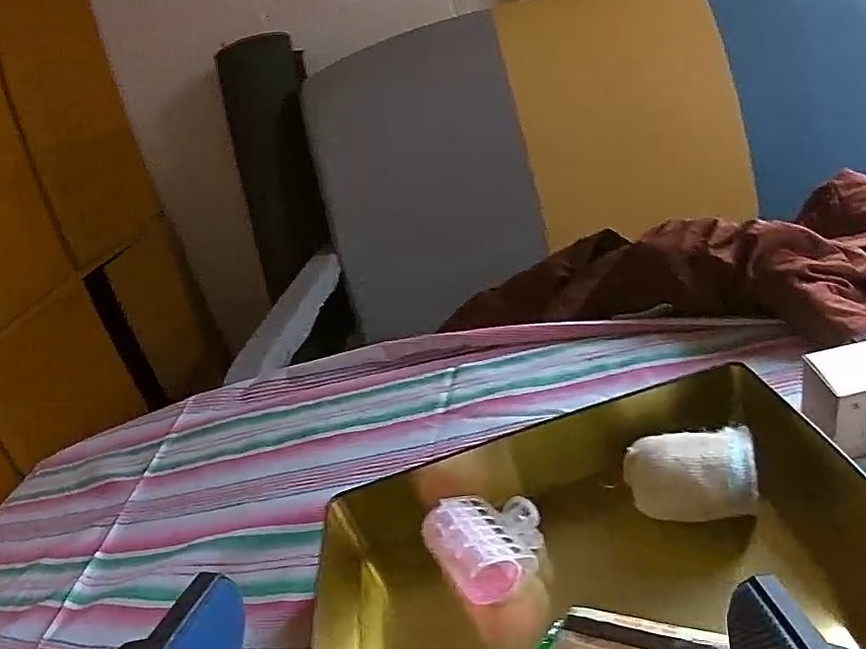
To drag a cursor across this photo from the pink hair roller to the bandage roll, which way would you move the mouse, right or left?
Right
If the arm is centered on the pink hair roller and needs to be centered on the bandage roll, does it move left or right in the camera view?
Right
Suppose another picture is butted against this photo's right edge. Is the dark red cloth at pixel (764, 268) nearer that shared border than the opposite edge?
Yes
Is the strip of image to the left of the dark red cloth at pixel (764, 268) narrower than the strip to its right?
No
